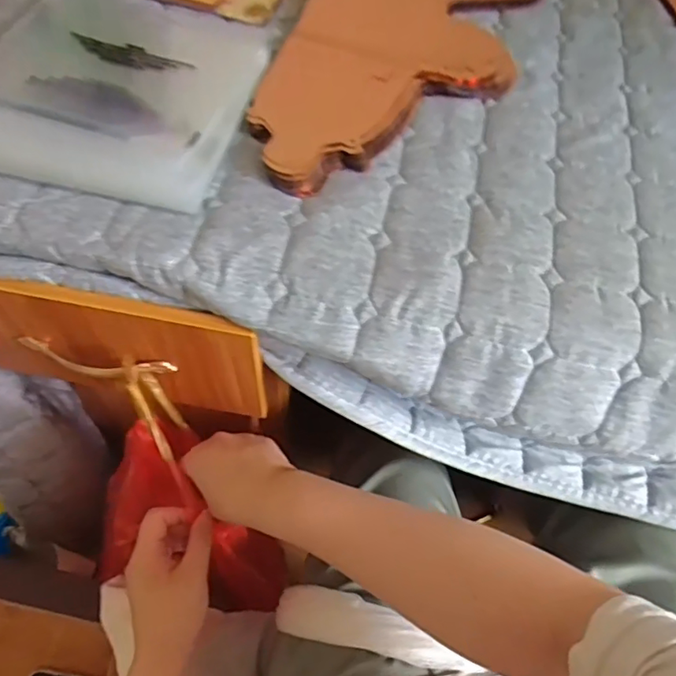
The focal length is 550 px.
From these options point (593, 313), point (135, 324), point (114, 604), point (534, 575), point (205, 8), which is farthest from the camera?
point (205, 8)

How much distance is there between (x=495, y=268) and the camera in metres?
0.413

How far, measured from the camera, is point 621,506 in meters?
0.533

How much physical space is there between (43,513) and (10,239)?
0.409m

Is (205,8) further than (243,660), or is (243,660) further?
(205,8)

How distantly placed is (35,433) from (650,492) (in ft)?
2.122

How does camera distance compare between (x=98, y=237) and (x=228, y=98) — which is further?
(x=228, y=98)

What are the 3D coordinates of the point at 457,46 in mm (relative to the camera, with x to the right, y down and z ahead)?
(115, -280, 556)

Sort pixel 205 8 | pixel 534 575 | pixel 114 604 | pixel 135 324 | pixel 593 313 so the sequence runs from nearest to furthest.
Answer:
1. pixel 534 575
2. pixel 593 313
3. pixel 135 324
4. pixel 114 604
5. pixel 205 8

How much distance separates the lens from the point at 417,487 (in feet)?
1.831

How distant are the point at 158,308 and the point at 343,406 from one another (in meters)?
0.171

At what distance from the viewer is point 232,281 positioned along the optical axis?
403mm

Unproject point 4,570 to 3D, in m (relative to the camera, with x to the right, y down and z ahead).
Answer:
(-0.417, 0.292, 0.664)

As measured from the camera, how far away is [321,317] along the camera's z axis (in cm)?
40.3

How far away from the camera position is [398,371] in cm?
41.1

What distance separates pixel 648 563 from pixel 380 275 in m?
0.373

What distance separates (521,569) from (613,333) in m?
0.178

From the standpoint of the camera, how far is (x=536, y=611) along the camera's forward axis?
0.327m

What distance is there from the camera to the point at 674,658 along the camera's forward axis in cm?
26.7

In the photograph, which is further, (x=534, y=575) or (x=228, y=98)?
(x=228, y=98)

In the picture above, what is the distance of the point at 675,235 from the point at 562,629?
1.025 feet

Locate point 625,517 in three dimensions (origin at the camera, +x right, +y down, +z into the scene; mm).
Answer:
(286, 179, 536)

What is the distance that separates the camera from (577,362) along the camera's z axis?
396 mm
